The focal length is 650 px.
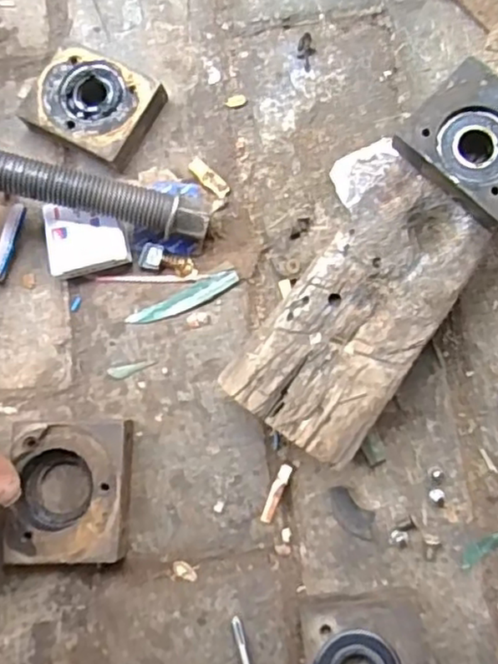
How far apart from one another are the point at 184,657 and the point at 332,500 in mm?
126

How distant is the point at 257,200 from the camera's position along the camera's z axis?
453 mm

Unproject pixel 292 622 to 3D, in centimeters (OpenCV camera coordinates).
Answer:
(2.8, 17.4, 42.4)

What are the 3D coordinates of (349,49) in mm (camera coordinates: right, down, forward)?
(76, -215, 463)

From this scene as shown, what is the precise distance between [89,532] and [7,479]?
60mm

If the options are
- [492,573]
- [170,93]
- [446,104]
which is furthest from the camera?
[170,93]

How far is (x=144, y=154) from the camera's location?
462 millimetres

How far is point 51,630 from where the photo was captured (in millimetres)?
433

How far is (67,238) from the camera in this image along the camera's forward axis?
44.6 cm

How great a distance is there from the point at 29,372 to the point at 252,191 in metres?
0.193

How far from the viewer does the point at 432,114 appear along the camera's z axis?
1.162 feet

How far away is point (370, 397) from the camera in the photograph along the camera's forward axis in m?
0.365

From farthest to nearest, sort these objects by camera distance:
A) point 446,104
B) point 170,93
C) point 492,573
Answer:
point 170,93, point 492,573, point 446,104

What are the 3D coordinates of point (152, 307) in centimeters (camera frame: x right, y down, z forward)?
(-6.4, -1.8, 44.5)

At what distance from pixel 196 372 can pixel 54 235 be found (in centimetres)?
13.5

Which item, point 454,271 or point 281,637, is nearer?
point 454,271

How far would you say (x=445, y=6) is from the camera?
45.8 cm

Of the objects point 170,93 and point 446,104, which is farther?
point 170,93

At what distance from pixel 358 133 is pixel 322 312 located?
0.522 ft

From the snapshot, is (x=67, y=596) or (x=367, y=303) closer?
(x=367, y=303)

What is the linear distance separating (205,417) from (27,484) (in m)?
0.115

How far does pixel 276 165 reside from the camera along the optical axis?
0.455m

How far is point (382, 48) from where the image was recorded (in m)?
0.461
